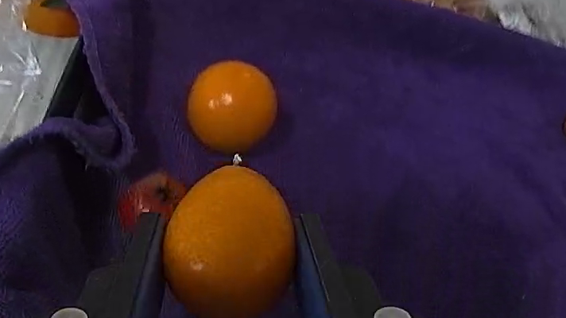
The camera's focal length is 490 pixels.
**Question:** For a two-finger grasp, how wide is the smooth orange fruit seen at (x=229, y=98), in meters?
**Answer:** 0.034 m

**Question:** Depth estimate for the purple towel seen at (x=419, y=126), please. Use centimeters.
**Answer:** 22.3 cm

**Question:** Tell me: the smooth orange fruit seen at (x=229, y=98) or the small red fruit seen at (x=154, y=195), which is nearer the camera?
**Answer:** the small red fruit

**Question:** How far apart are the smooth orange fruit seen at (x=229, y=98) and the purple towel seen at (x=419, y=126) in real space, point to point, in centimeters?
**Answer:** 10.6 cm

